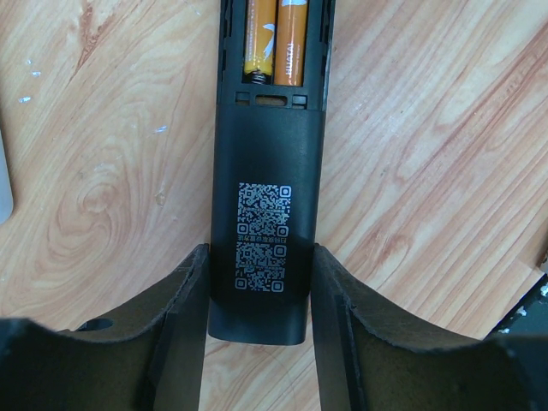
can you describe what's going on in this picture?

a black remote is held between two dark gripper fingers, back side up, over a wood-grain surface. its battery compartment is open with two orange batteries showing, and there are pale square codes printed on its back. parts of a few other objects peek in at the left and right edges.

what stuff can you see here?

remote, two batteries, gripper fingers, wood-grain surface

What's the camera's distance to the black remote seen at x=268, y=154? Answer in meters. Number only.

0.130

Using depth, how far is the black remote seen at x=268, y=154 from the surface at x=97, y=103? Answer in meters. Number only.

0.071

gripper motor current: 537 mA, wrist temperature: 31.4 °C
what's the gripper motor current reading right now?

the gripper motor current is 537 mA.

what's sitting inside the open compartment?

two orange batteries are in the remote's open compartment.

